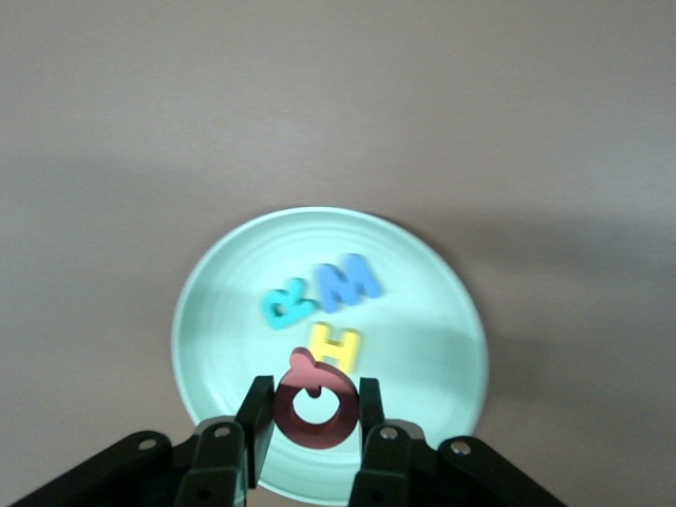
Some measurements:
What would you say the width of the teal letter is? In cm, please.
3.0 centimeters
